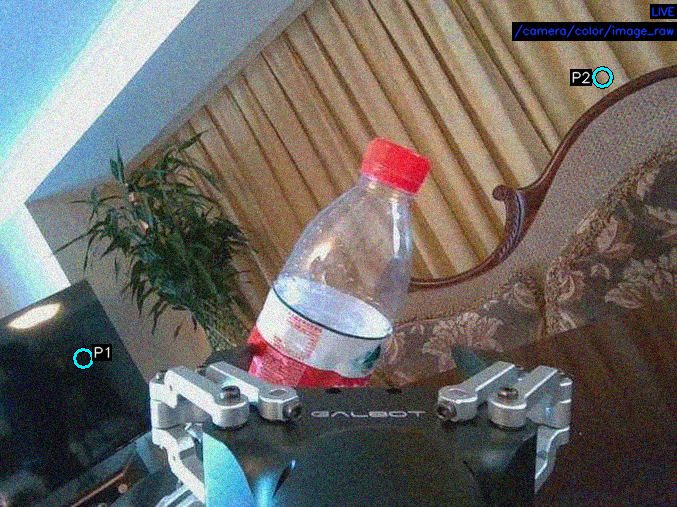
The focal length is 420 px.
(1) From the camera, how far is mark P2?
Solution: approx. 1.86 metres
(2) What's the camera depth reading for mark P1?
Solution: approx. 2.25 metres
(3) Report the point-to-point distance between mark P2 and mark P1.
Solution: approx. 2.96 metres
